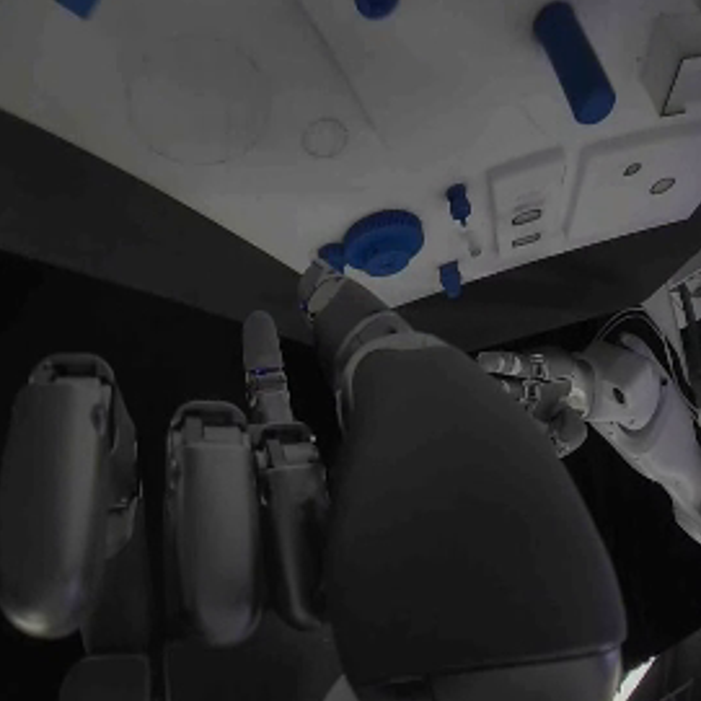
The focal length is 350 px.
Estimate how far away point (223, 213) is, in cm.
19.6
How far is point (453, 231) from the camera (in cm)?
25.9
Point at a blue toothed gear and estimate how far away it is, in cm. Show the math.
Position in the image: (381, 244)
Edge pixels: (382, 213), (382, 275)
Span in pixels = 275 - 213 = 62 px
Actual span ≈ 4.3 cm
Distance from the camera = focal length * actual span / span in pixels = 350 * 4.3 / 62 = 24.3 cm
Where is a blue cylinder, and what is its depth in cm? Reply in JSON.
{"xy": [596, 97], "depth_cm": 7.9}
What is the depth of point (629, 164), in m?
0.167
